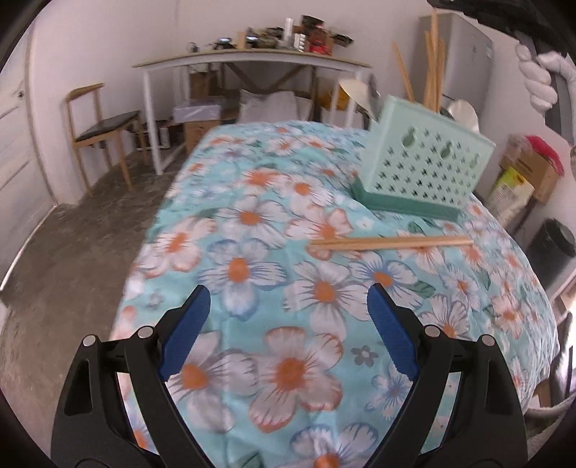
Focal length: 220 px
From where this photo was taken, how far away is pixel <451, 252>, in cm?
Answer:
About 21.1 centimetres.
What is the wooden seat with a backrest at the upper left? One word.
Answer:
Chair
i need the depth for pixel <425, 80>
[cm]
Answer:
About 144.1 centimetres.
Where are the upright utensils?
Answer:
In the pale green holder
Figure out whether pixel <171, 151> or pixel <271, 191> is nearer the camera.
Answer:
Pixel <271, 191>.
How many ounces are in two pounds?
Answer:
There are 32 ounces in two pounds.
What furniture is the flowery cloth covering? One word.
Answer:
Table
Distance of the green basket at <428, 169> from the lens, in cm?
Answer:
About 22.7 centimetres.
